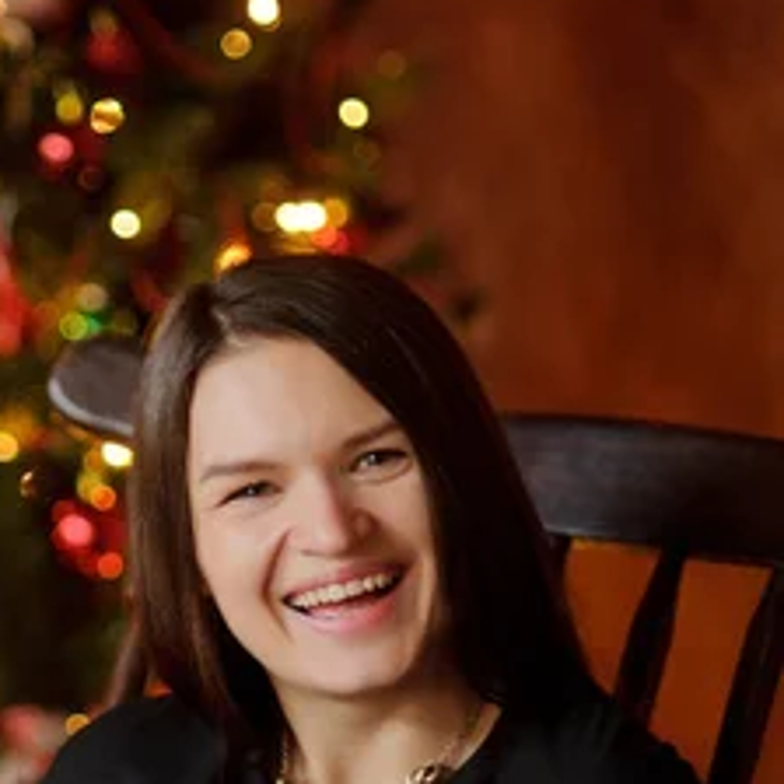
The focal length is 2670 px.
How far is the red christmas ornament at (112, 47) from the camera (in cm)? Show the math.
Edge pixels: (110, 12), (110, 75)
Physical size ≈ 5.5 cm
Size in pixels = 75 − 12 = 63 px
Distance = focal length × physical size / size in pixels = 2670 × 5.5 / 63 = 233.1 cm
